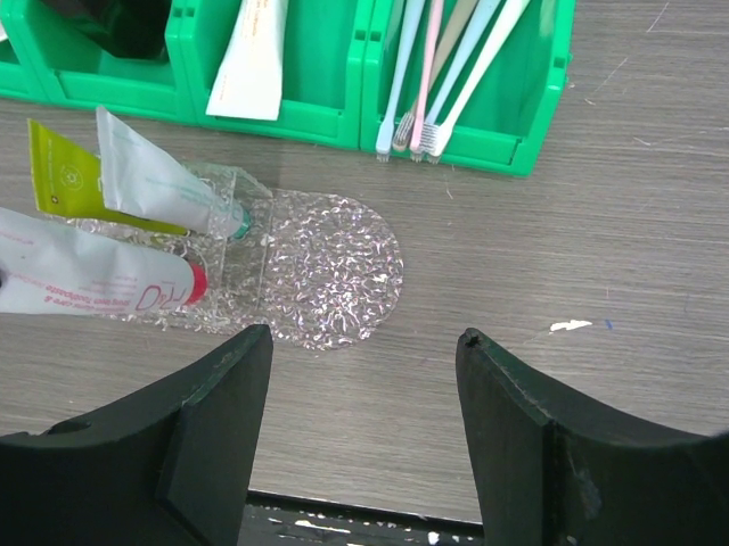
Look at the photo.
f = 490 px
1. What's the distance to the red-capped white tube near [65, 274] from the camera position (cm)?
19.3 cm.
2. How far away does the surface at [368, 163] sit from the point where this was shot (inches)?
14.9 in.
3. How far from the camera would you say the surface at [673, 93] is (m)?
0.359 m.
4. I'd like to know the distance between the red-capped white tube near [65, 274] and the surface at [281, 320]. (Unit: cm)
19.5 cm.
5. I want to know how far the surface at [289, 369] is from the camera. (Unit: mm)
375 mm.
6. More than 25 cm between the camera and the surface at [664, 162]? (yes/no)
Yes.
